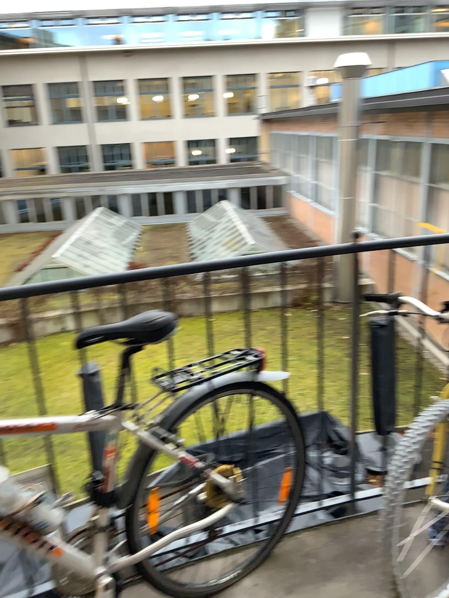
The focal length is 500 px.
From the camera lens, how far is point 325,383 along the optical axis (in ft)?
5.61

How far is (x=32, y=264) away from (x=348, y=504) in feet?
4.59

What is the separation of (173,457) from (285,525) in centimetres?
57

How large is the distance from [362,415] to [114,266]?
1037mm

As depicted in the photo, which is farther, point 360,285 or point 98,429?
point 360,285

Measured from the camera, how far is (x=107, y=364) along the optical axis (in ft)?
4.25

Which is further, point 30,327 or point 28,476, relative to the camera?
point 28,476

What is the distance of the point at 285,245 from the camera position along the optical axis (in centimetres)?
170

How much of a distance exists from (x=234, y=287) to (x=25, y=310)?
60 centimetres

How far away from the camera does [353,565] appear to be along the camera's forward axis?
1623mm

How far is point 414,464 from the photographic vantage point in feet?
6.25

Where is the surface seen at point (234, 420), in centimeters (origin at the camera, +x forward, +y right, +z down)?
(163, 3, 42)

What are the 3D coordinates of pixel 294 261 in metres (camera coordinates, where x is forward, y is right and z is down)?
(1.57, 0.22, -0.10)

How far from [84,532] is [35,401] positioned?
41 cm

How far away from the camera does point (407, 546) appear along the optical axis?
5.18 ft

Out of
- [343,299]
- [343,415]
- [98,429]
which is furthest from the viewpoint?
[343,415]

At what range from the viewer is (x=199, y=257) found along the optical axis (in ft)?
4.94

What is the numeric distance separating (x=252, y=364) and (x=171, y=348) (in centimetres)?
26

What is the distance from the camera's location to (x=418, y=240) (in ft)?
5.31

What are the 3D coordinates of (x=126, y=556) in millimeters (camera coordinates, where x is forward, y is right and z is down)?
(1340, -261, 710)

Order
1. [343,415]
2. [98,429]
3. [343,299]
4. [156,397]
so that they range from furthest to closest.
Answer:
[343,415] → [343,299] → [156,397] → [98,429]

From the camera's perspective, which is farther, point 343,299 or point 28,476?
point 343,299

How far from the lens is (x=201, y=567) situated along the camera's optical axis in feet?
5.43
